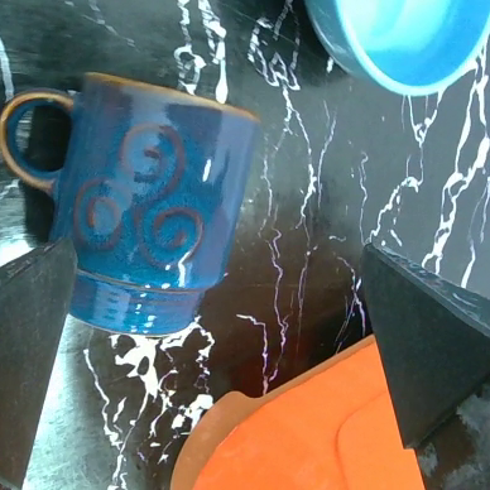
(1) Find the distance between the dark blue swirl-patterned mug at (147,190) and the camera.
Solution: 14.9 centimeters
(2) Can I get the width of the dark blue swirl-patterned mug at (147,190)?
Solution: 7.6 centimeters
